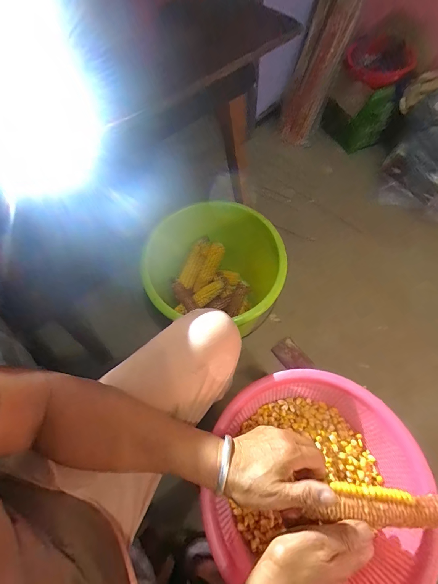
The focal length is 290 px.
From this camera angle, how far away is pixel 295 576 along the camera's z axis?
0.27 meters

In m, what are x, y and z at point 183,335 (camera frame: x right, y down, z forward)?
(-0.048, 0.058, 0.393)

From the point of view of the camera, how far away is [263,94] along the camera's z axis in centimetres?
136.8

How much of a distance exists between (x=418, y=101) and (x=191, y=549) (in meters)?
1.66

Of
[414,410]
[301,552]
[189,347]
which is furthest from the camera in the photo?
[414,410]

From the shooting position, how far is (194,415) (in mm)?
402

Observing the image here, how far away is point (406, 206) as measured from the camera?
3.845ft

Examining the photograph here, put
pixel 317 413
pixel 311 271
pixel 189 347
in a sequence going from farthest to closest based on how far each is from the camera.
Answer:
pixel 311 271, pixel 317 413, pixel 189 347

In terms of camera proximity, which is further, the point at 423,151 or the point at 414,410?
the point at 423,151

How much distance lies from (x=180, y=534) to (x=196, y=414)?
1.686 feet

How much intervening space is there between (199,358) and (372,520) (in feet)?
0.84

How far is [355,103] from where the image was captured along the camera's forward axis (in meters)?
1.25

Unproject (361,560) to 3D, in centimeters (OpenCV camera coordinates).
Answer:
(14.6, 27.5, 29.8)

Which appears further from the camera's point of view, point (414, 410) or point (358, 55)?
point (358, 55)

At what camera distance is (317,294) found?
1.01 meters

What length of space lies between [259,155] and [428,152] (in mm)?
664

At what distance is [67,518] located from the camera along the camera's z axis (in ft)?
1.09

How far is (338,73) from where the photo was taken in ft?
4.02

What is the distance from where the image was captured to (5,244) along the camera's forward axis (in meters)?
0.69

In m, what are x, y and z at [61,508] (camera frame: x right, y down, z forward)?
(-0.181, 0.249, 0.335)

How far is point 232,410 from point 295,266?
0.72 metres

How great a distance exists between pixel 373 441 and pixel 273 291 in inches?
13.03

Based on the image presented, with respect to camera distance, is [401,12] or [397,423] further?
[401,12]
